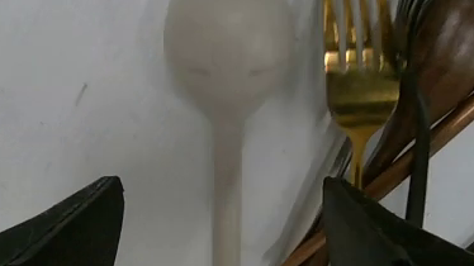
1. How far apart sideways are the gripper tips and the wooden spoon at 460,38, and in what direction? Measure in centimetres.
Right by 8 cm
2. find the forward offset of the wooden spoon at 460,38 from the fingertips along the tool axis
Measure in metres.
0.05 m
